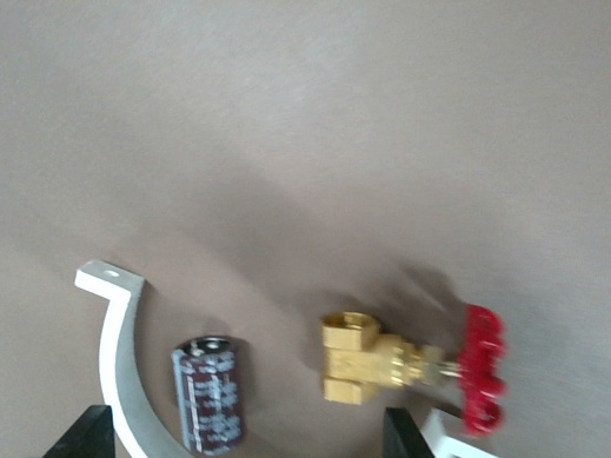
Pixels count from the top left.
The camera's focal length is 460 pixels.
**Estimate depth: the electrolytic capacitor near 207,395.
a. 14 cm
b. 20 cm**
b. 20 cm

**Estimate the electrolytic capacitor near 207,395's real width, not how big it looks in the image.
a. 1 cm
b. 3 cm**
b. 3 cm

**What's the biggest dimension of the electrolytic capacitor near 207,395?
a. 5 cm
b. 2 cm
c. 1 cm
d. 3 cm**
a. 5 cm

